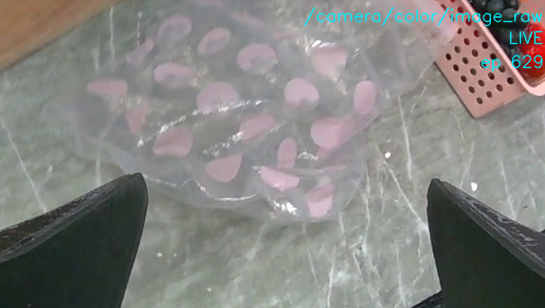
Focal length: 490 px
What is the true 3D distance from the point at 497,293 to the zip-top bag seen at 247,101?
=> approx 24.6 cm
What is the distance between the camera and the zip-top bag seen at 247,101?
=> About 32.4 cm from the camera.
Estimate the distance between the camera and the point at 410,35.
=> 41.8 cm from the camera.
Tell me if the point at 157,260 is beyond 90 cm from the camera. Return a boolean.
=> False
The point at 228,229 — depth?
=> Depth: 38.8 cm.
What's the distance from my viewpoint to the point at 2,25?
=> The point at 2,25 sits about 37.0 cm away.
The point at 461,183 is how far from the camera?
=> It's about 49.3 cm away.
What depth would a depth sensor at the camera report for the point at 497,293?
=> Roughly 9.4 cm.
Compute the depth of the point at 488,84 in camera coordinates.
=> Somewhere near 49.6 cm.
